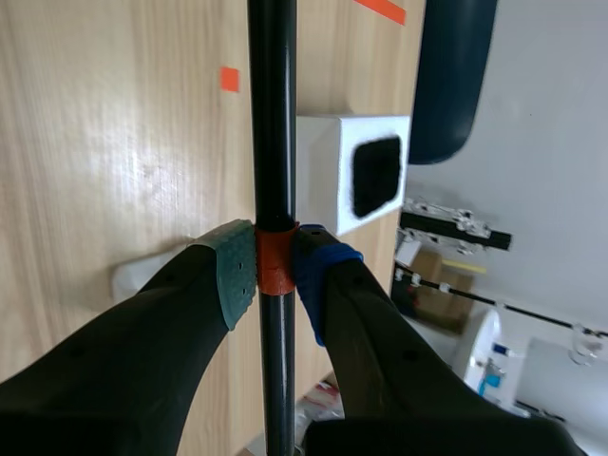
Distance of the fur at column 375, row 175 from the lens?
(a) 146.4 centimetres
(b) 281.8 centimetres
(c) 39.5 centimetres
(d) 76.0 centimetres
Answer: c
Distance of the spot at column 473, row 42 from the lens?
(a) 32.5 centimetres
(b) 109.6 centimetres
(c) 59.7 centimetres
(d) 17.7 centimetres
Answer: c
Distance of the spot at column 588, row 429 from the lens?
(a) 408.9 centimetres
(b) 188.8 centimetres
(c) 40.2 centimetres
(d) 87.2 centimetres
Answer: b
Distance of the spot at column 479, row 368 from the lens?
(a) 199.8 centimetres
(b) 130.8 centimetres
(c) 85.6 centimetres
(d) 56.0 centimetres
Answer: a
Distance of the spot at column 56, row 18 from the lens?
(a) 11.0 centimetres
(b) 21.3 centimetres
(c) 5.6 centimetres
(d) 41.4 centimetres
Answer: b
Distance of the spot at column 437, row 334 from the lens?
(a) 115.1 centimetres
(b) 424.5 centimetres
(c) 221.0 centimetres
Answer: c
